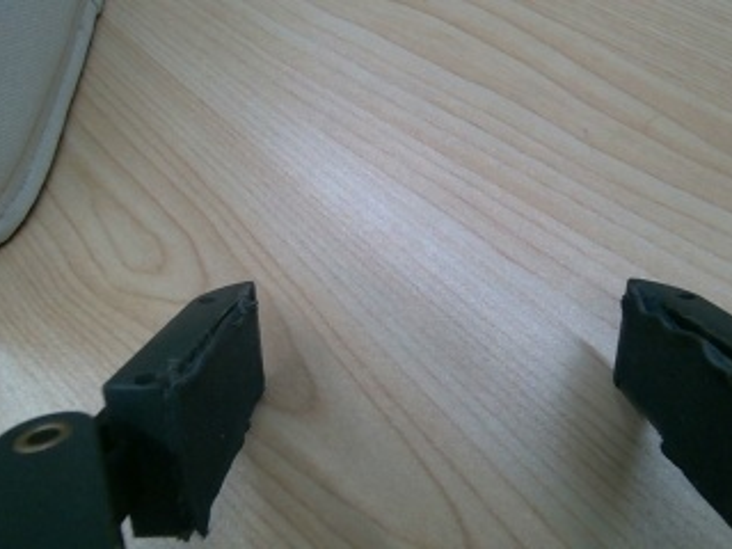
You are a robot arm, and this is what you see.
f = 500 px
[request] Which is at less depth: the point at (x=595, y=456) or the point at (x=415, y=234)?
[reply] point at (x=595, y=456)
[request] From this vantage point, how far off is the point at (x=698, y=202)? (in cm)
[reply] 12.1
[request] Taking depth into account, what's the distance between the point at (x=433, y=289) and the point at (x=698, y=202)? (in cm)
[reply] 7.3
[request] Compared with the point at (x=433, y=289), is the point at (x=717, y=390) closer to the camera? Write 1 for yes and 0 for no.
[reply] 1
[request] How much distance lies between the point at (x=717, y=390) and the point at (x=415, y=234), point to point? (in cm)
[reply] 7.3
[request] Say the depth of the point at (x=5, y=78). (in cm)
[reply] 12.5
